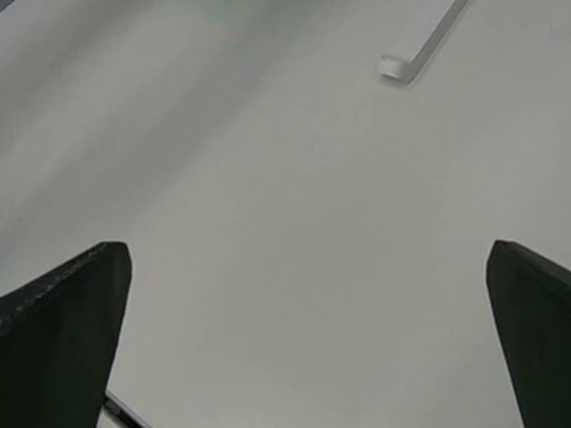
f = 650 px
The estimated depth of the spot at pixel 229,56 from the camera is 67.3 cm.
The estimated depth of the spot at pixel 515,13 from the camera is 59.7 cm.
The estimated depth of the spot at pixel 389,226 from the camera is 51.5 cm.
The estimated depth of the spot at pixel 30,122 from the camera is 70.4 cm.
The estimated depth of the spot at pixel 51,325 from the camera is 11.0 cm.
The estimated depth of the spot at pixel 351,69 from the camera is 61.6 cm.
